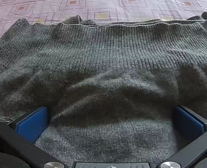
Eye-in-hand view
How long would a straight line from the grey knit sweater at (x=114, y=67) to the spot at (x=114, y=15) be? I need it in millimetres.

95 millimetres

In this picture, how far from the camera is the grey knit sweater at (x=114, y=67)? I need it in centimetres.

16.0 centimetres

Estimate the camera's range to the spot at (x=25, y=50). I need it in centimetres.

18.3 centimetres

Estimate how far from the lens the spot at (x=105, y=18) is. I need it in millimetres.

222 millimetres

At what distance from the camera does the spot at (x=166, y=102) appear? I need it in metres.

0.134 metres

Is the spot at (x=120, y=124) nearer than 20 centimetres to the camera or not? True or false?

true

